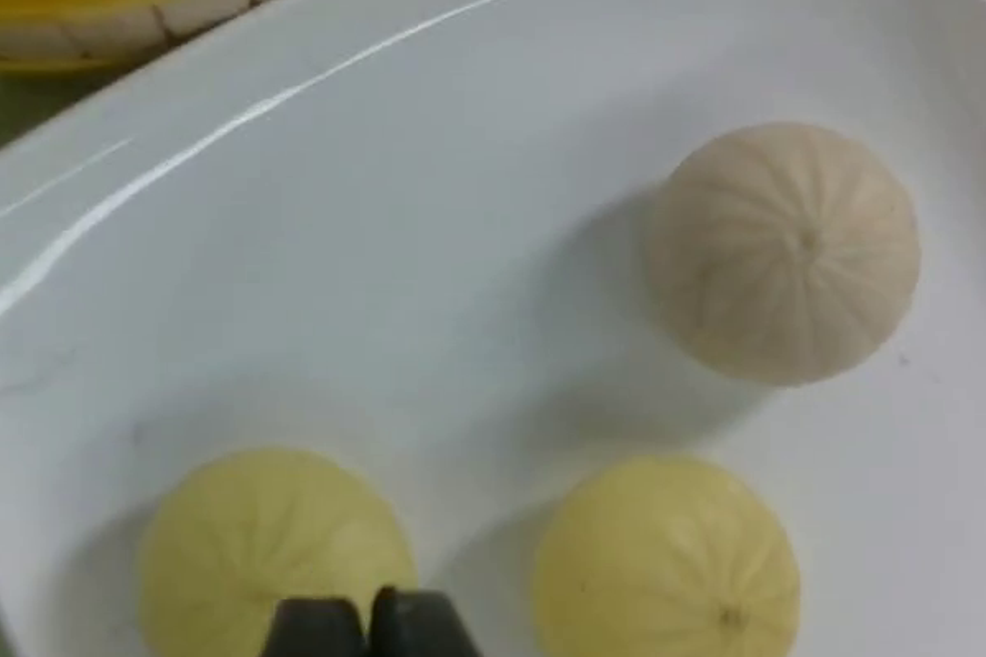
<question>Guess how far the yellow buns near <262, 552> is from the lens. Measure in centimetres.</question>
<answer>28.4</answer>
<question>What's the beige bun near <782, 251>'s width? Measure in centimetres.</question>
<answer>5.3</answer>
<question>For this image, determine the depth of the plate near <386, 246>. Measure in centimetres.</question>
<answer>31.9</answer>
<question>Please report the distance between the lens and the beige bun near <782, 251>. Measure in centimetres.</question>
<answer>27.8</answer>
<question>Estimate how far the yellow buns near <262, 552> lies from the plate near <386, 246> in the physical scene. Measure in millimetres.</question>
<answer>74</answer>
